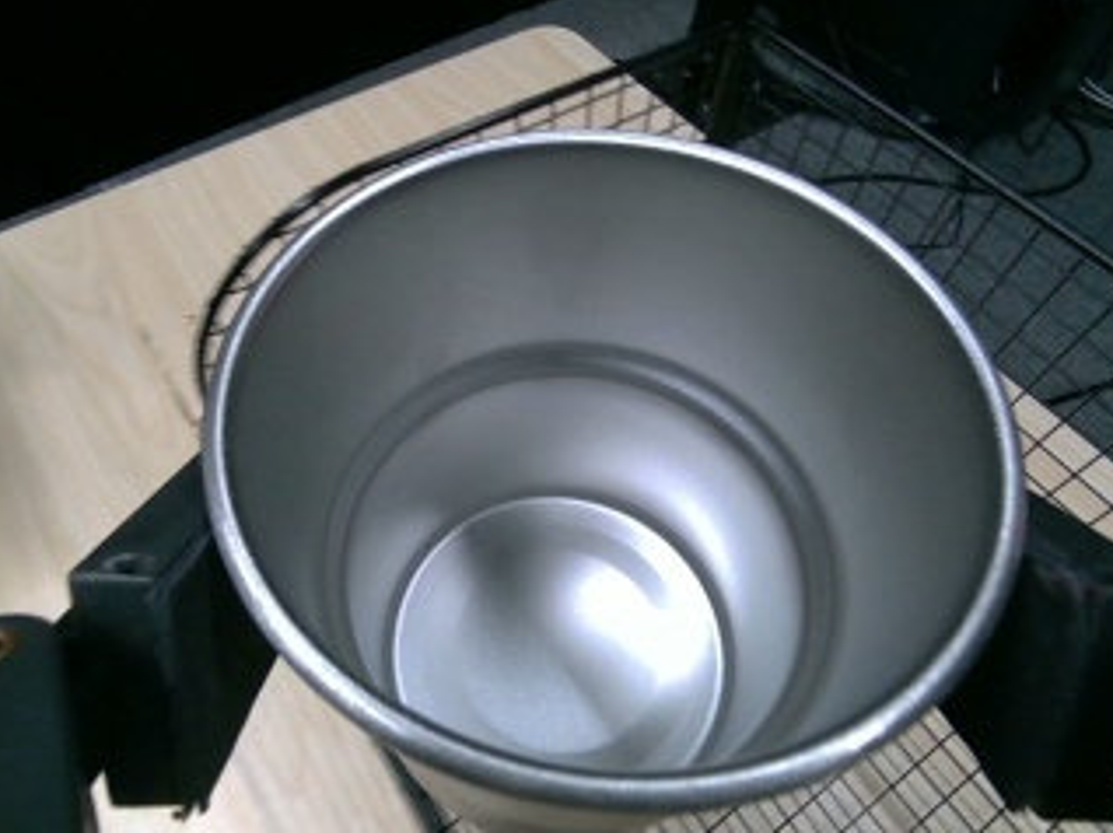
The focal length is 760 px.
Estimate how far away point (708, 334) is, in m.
0.10
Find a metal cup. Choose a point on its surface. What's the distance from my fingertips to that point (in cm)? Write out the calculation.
Where the fingertips would meet: pixel (562, 471), depth ~ 11.2 cm
Metal cup: pixel (614, 481), depth ~ 12.2 cm
Ahead = object depth - fingertip depth = 12.2 - 11.2 = 1.0 cm
Right of the fingertips ~ 0.9 cm
Down from the fingertips ~ 0.2 cm
Distance = sqrt(ahead**2 + right**2 + down**2) = sqrt(1.0**2 + 0.9**2 + 0.2**2) = 1.4 cm
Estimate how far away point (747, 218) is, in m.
0.09
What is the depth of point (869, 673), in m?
0.07
